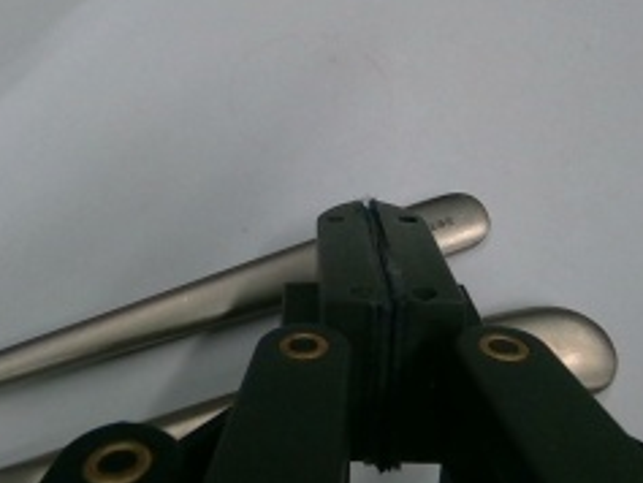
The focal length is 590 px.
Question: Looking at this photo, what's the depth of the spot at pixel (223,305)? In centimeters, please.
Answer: 11.7 centimeters

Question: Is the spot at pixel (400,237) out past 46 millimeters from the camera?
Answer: yes

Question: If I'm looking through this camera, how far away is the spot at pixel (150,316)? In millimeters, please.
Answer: 115 millimeters

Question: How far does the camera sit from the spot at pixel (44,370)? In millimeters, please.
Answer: 110 millimeters

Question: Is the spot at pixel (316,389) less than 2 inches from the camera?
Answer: no

